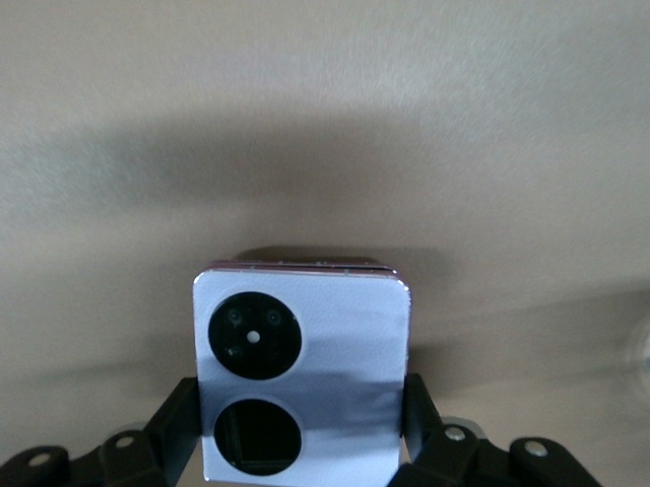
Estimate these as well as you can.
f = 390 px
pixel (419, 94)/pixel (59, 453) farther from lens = Pixel (419, 94).
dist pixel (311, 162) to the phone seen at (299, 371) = 0.072 metres.
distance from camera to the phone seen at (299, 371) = 0.132 metres.
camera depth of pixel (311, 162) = 0.140 metres.
